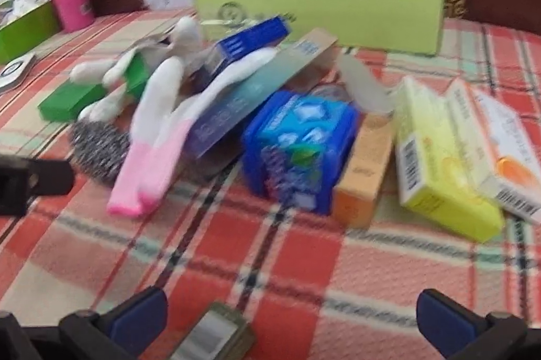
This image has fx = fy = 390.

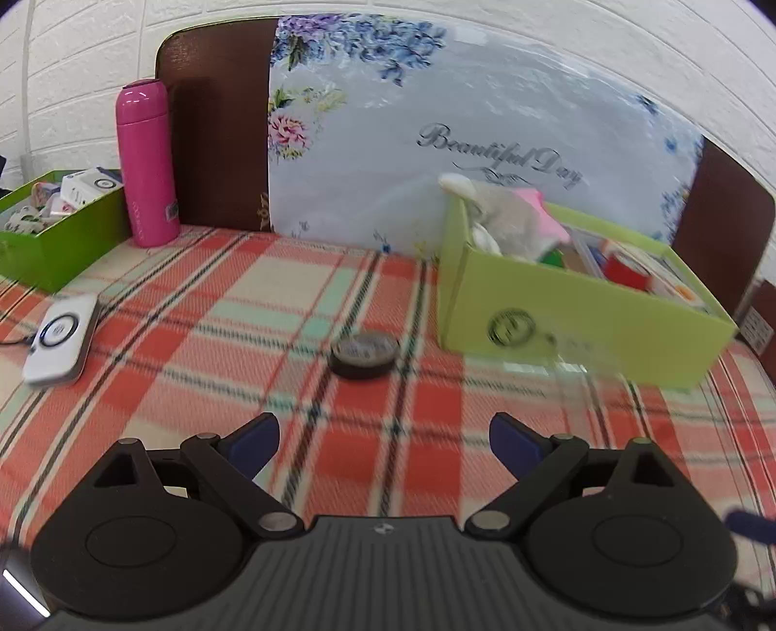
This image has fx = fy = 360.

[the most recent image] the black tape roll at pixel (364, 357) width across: 5 cm
